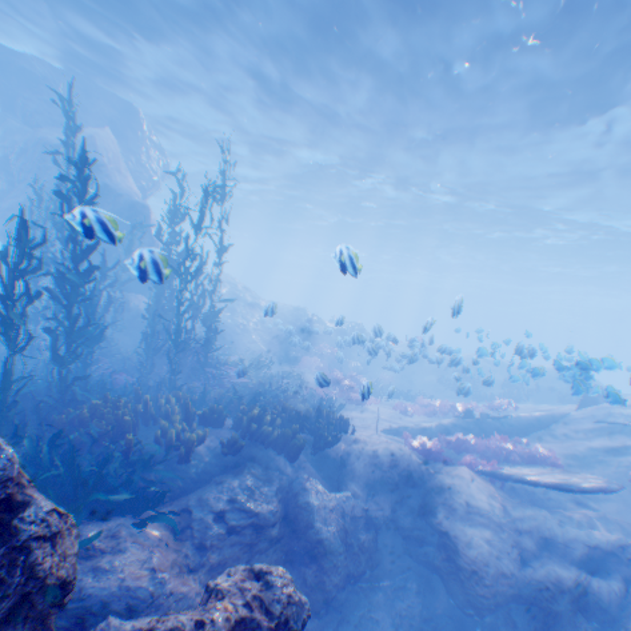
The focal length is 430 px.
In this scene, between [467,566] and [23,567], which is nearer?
[23,567]

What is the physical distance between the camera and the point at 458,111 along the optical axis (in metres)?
17.7

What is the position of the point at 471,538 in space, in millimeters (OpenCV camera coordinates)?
(3422, 4887, 8714)

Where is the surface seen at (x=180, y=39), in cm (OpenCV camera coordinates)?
(-478, -983, 1677)

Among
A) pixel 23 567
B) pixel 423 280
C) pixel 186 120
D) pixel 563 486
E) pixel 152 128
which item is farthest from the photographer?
pixel 423 280

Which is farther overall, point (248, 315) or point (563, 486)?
point (248, 315)

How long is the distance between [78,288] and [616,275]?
1857 inches

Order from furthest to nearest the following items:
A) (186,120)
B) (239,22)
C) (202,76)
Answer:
(186,120), (202,76), (239,22)

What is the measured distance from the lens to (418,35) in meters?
13.9

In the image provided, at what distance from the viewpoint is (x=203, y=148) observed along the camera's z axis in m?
27.6

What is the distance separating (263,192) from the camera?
3482 centimetres

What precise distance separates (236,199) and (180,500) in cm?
3388

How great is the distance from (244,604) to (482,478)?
9552 millimetres

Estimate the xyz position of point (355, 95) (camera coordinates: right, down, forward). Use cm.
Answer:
(169, -876, 1808)

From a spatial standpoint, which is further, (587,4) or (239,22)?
(239,22)

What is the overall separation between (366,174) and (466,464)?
19.5m

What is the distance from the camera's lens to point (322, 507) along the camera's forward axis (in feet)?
28.5

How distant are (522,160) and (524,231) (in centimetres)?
1274

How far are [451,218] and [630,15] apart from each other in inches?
819

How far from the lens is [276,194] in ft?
113

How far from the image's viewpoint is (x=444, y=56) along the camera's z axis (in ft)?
48.0

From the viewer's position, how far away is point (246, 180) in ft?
107

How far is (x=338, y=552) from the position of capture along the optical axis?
8468 millimetres
